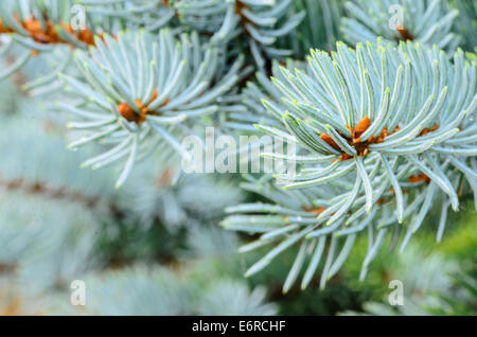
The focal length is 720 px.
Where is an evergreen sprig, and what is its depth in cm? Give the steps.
Pixel: (144, 93)
Edge pixels: (70, 127), (242, 57)
Size in pixels = sqrt((242 - 70)^2 + (127 - 57)^2) = 186 px
Real size ≈ 5.5 cm
Distance = focal length * real size / size in pixels = 720 * 5.5 / 186 = 21.3 cm
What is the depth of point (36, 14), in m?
0.233
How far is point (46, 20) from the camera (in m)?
0.236
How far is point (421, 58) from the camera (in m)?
0.185
